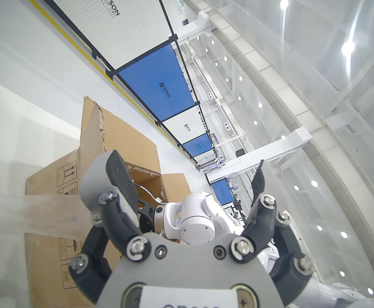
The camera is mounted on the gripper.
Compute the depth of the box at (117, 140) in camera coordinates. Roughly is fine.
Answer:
Around 0.3 metres
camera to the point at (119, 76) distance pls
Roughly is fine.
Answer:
Around 2.2 metres
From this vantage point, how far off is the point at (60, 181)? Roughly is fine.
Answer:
Around 0.2 metres
